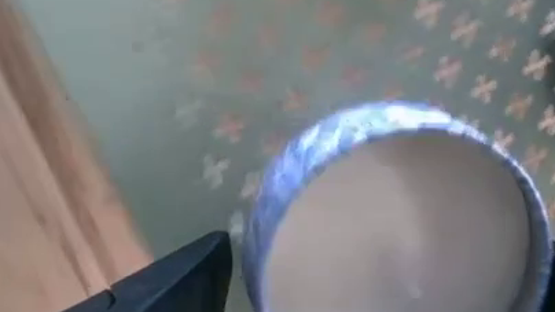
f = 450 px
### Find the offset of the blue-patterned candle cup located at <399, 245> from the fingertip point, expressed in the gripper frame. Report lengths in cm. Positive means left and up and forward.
-0.1, 1.4, -2.3

